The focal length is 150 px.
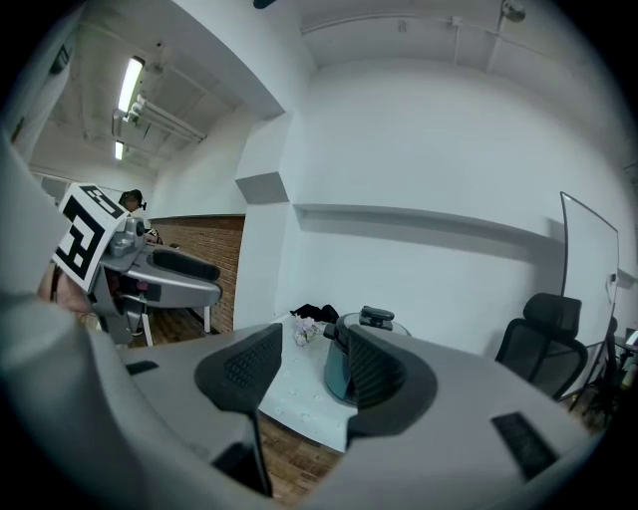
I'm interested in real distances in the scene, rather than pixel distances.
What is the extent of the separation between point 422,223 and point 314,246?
0.701 meters

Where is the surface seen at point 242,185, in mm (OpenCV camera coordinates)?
(-520, -452, 924)

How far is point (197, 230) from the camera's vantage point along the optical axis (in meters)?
1.629

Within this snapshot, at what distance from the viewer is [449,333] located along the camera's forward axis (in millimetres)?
669

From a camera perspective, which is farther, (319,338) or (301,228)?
(301,228)

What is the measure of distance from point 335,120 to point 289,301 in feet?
4.372

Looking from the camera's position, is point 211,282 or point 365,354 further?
point 211,282

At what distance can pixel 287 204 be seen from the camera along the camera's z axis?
90.9cm

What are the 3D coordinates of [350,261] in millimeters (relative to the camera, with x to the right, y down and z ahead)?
(200, 63, 930)

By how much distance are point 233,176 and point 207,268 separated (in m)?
1.427

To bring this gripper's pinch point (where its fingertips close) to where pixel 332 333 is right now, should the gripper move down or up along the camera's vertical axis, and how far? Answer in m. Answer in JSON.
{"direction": "down", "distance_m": 0.195}

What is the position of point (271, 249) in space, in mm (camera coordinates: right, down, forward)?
(-295, -12, 923)

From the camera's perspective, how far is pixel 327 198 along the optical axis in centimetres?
83.7

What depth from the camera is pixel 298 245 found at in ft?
3.432

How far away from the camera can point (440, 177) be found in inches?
24.43

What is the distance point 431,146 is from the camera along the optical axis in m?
0.638

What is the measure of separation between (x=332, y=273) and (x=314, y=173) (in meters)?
0.645

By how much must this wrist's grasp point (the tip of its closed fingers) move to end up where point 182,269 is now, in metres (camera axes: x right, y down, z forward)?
(-0.187, -0.027, 0.066)

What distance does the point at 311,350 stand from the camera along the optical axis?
0.581 metres

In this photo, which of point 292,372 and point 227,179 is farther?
point 227,179

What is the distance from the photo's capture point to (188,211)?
153.0cm

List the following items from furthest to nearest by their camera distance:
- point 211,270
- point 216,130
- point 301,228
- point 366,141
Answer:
point 216,130 > point 301,228 > point 366,141 > point 211,270

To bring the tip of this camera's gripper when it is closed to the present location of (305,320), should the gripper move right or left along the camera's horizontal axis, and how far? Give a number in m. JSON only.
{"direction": "left", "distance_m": 0.056}

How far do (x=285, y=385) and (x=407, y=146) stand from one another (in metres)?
1.235

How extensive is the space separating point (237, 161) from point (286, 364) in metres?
1.650

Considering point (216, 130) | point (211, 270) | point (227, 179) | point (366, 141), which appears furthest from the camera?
point (216, 130)

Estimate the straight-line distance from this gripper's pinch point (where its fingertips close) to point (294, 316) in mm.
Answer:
869
